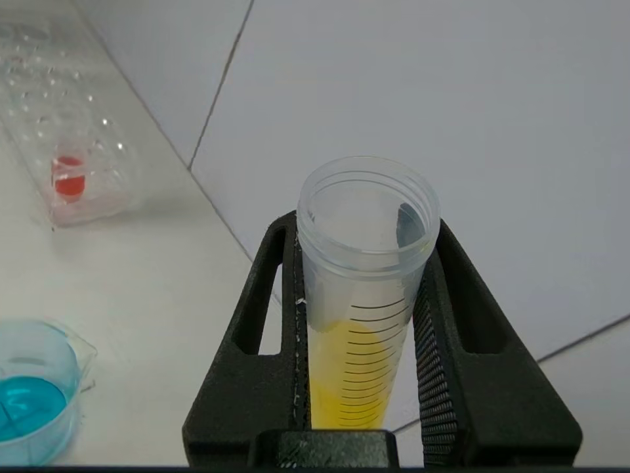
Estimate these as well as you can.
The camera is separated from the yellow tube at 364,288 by 101 millimetres.
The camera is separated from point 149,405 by 369 millimetres.
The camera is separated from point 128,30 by 565 millimetres.
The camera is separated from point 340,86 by 363 millimetres.
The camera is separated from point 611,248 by 258 millimetres.
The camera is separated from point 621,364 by 271 millimetres.
